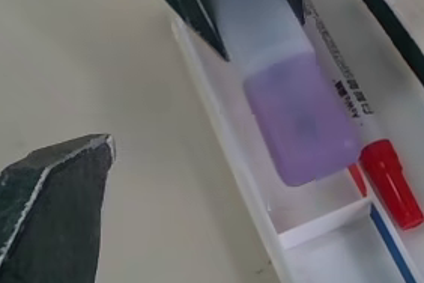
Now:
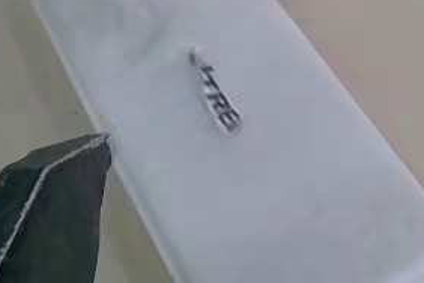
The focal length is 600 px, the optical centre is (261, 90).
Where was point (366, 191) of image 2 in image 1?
out of view
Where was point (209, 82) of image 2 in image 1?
hidden
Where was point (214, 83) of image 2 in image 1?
hidden
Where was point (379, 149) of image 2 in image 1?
out of view
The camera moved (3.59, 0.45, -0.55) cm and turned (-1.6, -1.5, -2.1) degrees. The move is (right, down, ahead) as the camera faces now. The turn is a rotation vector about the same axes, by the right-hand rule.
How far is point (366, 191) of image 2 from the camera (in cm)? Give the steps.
In image 1: out of view, so can't triangulate
Depth by eye ≈ 22.0 cm
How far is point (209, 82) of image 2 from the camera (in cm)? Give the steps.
In image 1: hidden, so can't triangulate
Depth by eye ≈ 24.6 cm
